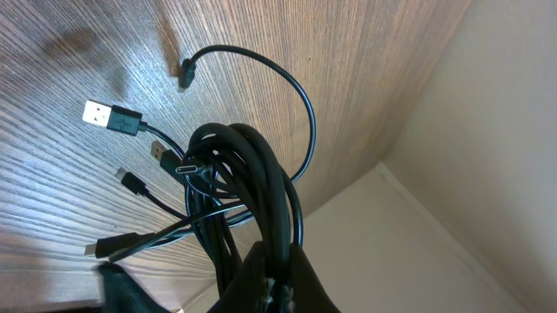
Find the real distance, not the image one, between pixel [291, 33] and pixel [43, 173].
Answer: ~0.222 meters.
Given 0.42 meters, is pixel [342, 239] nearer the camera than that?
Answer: No.
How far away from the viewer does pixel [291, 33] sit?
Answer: ~0.244 meters.
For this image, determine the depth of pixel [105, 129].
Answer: ~0.206 meters.
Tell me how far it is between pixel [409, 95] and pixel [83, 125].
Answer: ~0.560 meters.
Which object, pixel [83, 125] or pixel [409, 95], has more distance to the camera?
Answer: Pixel [409, 95].
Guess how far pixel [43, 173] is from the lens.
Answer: ~0.203 meters.
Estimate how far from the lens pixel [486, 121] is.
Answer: ~0.521 meters.
